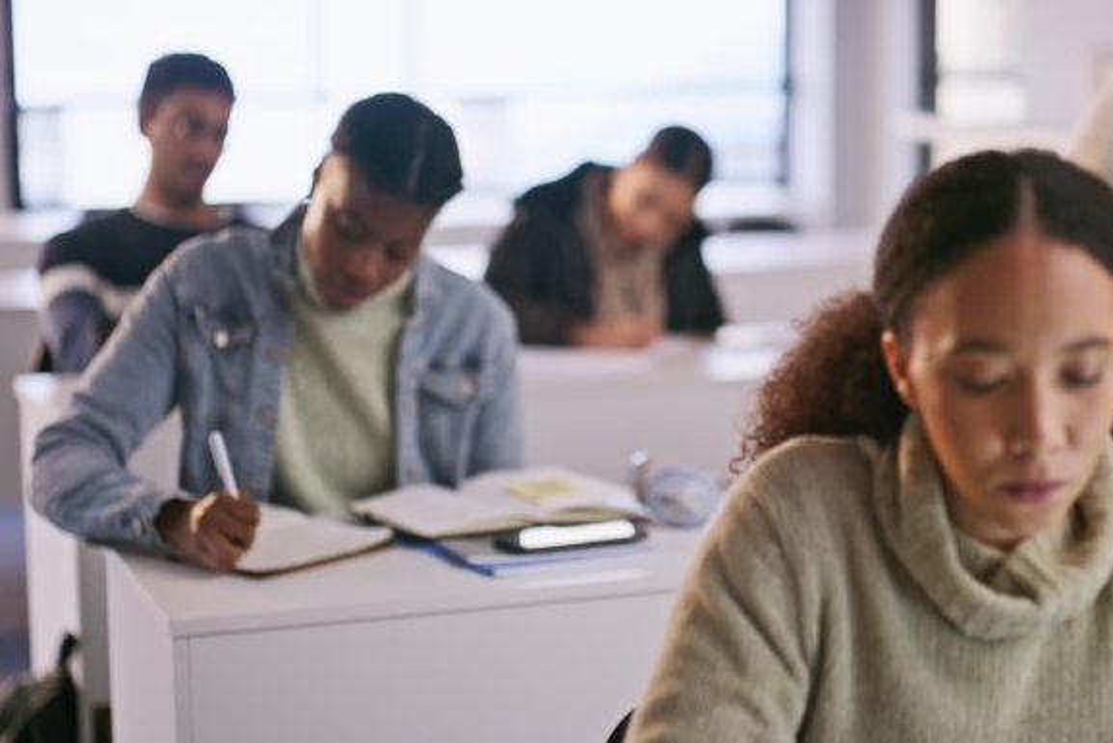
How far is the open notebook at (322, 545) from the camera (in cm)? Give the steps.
Opposite edges: (259, 520), (389, 543)
Real span ≈ 15.7 cm
Span in pixels = √((389 - 259)² + (543 - 520)²) = 132 px
Focal length ≈ 2330 px
Depth = focal length × real span / span in pixels = 2330 × 15.7 / 132 = 277.1 cm
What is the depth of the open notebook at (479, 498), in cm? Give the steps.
Opposite edges: (361, 515), (629, 489)
Real span ≈ 34.0 cm
Span in pixels = √((629 - 361)² + (515 - 489)²) = 269 px
Depth = focal length × real span / span in pixels = 2330 × 34.0 / 269 = 294.5 cm
